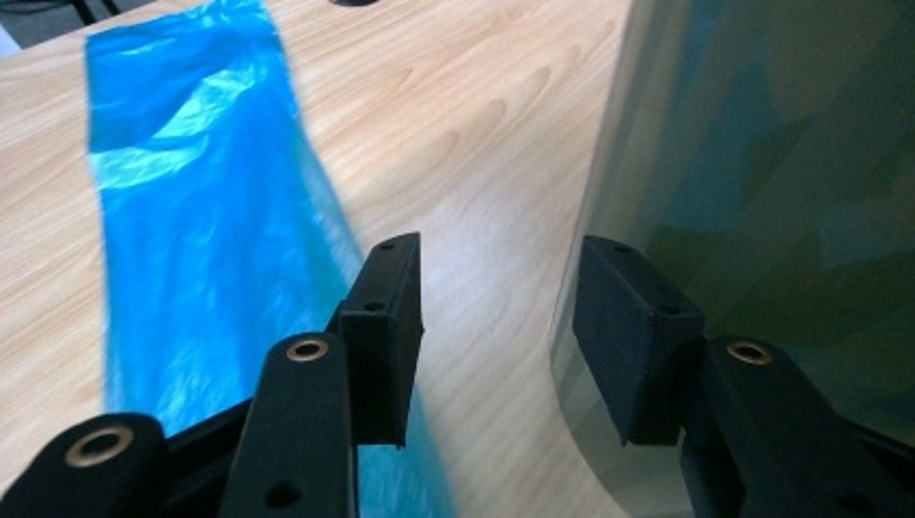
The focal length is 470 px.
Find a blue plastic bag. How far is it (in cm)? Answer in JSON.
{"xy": [234, 262], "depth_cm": 21.7}
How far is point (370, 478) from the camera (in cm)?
17.0
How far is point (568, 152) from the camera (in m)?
0.269
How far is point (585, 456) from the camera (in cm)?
17.5
